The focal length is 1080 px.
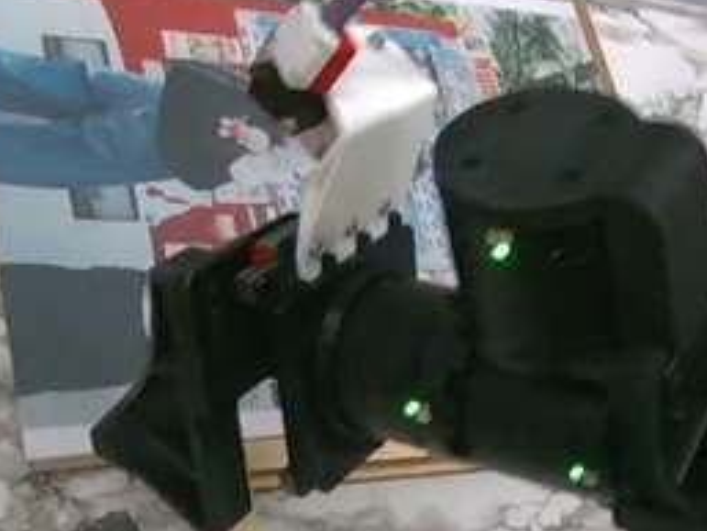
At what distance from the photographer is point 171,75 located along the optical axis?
615 millimetres

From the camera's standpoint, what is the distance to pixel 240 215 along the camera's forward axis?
58.7 centimetres

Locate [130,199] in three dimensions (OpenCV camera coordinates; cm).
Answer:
(-10.9, -3.1, 56.7)

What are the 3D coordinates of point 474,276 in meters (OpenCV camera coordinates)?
(0.032, 0.003, 0.285)

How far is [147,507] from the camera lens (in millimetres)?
496

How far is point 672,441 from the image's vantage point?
0.930 feet

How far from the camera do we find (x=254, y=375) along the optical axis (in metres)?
0.365

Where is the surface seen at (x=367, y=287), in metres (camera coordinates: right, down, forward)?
(0.005, 0.008, 0.359)

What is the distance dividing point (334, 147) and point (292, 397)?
0.083 meters

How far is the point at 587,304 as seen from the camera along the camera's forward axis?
0.912 feet

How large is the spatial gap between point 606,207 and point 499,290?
0.038 meters

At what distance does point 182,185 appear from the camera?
0.583 metres

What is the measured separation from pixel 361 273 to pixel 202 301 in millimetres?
54

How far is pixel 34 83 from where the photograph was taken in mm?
581

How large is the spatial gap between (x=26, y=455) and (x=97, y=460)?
0.030 metres

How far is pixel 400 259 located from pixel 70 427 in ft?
0.642

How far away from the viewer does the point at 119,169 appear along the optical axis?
57.4 cm

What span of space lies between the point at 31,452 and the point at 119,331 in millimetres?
73
